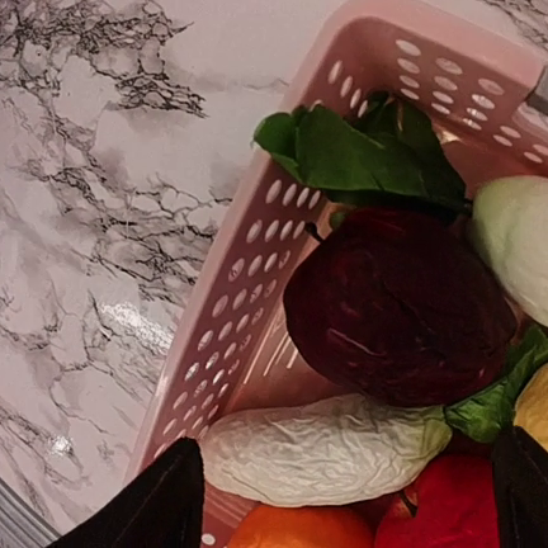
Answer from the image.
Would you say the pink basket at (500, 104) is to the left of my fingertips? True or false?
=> False.
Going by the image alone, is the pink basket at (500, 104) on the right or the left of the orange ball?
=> Right.
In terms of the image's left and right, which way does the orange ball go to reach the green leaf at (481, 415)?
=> Right.
